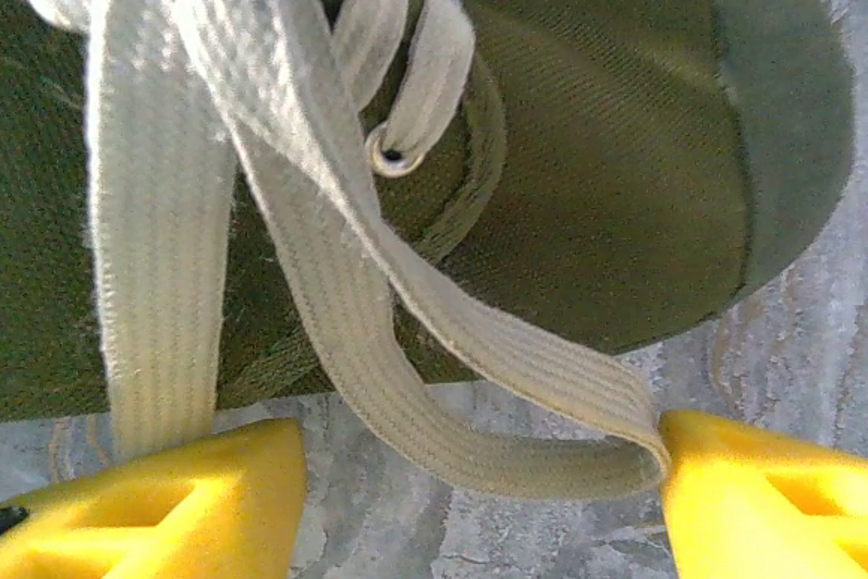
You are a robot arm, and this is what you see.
<question>Measured only along the gripper's pointing direction, how far away from the fingertips is the shoe at (596, 84)? Answer in cm.</question>
<answer>2.5 cm</answer>
<question>What lateral offset do the fingertips have to make up to be aligned with the lowest metal eyelet at (389, 163)? Answer in cm.</question>
<answer>left by 1.1 cm</answer>
<question>What lateral offset do the fingertips have to make up to be aligned with the shoe at (596, 84)? Answer in cm.</question>
<answer>right by 1.9 cm</answer>
<question>which way in the cam pic up or down so the jaws face the lowest metal eyelet at (389, 163)</question>
<answer>up</answer>
<question>In the wrist cam, what up/down offset separates the end effector's pointing axis from the shoe at (596, 84)? Answer in cm.</question>
<answer>up by 5.2 cm</answer>
<question>Report the depth value at the lowest metal eyelet at (389, 163). Answer in cm.</question>
<answer>7.3 cm</answer>
